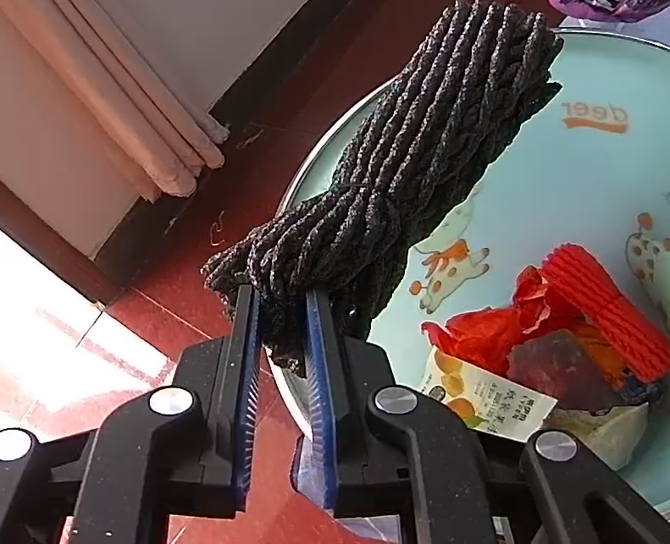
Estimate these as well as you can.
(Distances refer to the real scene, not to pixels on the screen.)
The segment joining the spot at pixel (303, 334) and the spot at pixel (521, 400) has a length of 0.19 meters.
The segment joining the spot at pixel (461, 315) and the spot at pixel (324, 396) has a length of 0.26 meters.
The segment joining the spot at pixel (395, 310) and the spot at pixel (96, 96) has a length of 0.73 meters.
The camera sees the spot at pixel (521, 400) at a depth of 0.27 meters.
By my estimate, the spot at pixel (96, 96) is 0.79 meters from the camera.
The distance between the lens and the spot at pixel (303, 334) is 0.12 meters.
